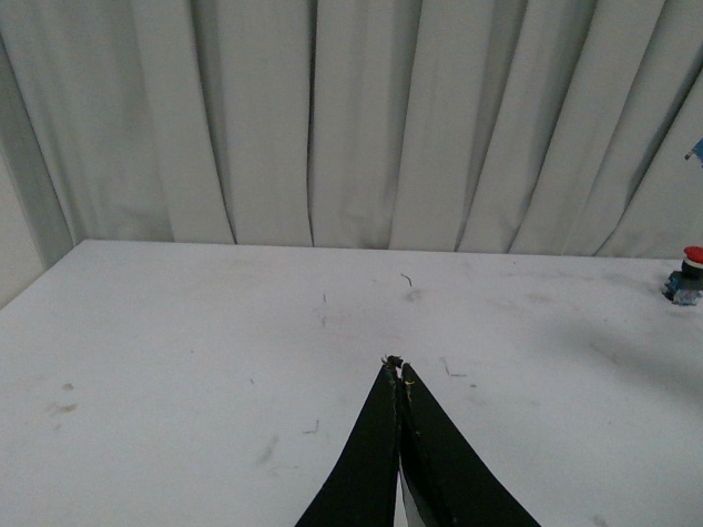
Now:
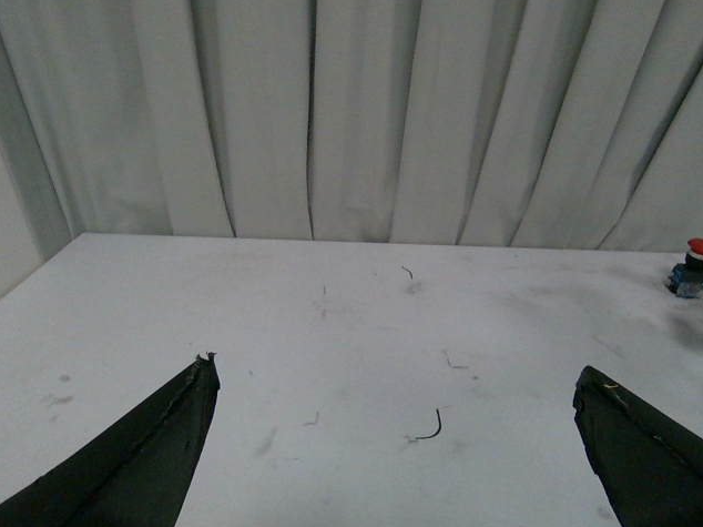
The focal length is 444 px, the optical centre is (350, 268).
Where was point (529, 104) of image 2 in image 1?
[527, 114]
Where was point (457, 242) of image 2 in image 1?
[456, 249]
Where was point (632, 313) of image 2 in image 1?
[629, 320]
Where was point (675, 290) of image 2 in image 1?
[672, 297]
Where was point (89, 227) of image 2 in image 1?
[91, 234]
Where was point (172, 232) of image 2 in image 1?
[173, 239]
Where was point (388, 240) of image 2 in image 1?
[388, 246]
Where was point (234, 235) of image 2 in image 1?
[235, 242]
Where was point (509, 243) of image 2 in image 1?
[507, 250]
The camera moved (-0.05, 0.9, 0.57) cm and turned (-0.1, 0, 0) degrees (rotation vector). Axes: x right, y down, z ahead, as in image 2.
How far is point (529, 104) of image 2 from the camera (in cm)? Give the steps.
Match in image 1: (527, 114)
Lens distortion: small
Corrected for the turn = (527, 114) rotated by (0.1, 0, 0) degrees = (527, 113)
Disparity in y = 113 − 104 = 9 px, too small to triangulate
Estimated depth ≈ 55.4 cm
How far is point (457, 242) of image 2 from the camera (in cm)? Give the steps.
Match in image 1: (456, 249)
Lens distortion: small
Corrected for the turn = (456, 249) rotated by (0.1, 0, 0) degrees = (456, 248)
Disparity in y = 248 − 242 = 6 px, too small to triangulate
Estimated depth ≈ 69.2 cm
